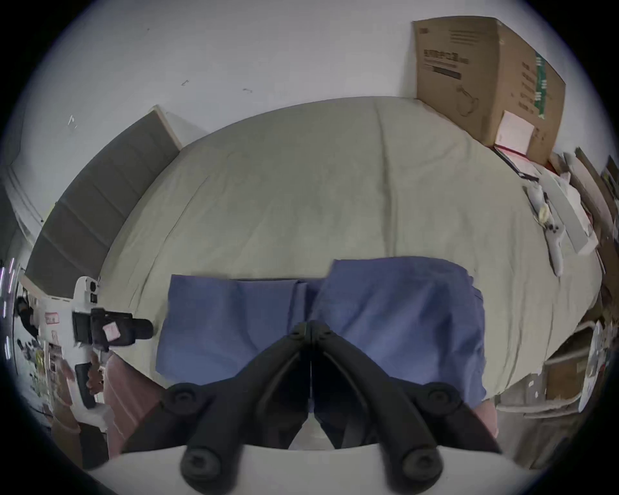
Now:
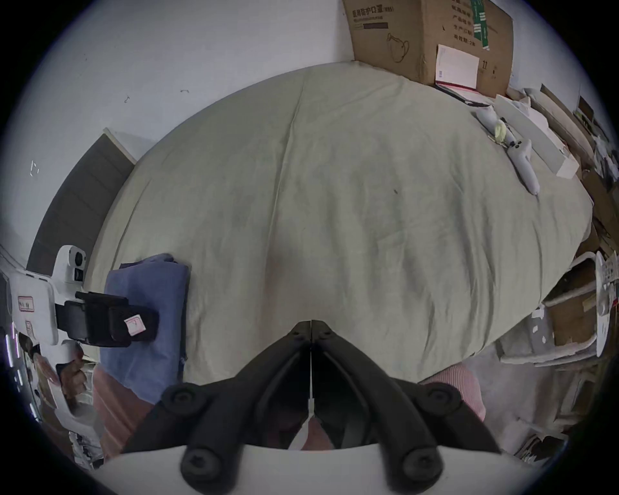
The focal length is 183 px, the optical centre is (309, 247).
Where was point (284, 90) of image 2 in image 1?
[359, 120]
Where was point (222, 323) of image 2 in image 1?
hidden
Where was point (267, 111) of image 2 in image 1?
[350, 142]
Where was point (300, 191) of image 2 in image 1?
[407, 251]
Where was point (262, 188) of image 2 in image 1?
[369, 237]
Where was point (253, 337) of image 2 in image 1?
hidden
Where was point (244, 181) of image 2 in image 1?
[347, 222]
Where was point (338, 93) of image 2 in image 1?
[418, 143]
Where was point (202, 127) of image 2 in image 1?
[271, 135]
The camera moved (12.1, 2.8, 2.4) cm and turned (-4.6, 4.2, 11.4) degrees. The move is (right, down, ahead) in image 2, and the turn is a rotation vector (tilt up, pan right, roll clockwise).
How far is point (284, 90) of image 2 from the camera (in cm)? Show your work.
Match in image 1: (359, 120)
Lens distortion: too large to triangulate
Depth by eye ~ 44.3 cm
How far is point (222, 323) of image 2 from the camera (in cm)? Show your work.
Match in image 1: hidden, so can't triangulate
Depth by eye ~ 15.9 cm
